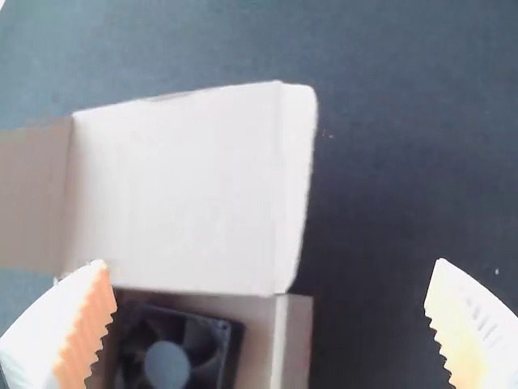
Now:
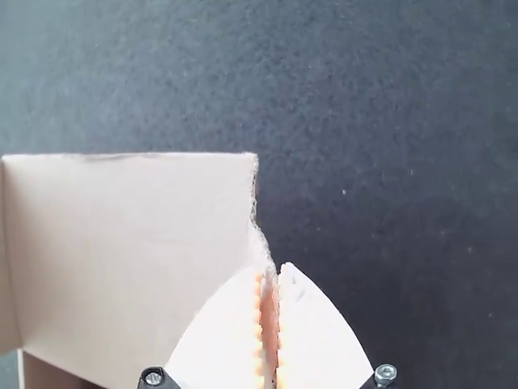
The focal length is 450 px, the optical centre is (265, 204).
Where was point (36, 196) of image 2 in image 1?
[88, 138]
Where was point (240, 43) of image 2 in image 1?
[239, 38]
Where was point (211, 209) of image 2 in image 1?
[237, 120]
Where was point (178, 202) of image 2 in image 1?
[212, 119]
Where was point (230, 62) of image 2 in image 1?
[231, 53]
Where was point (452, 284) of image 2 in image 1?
[425, 198]
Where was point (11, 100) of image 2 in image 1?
[33, 101]
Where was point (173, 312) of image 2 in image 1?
[209, 202]
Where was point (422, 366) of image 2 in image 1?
[411, 268]
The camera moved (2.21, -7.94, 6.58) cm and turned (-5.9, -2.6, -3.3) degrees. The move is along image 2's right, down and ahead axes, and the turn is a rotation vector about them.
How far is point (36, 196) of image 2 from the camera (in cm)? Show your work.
Same point in image 1: (88, 138)
Lens distortion: too large to triangulate
Depth ~ 22.5 cm
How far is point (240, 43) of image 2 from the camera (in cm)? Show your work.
Same point in image 1: (239, 38)
Lens distortion: too large to triangulate
Depth ~ 32.4 cm
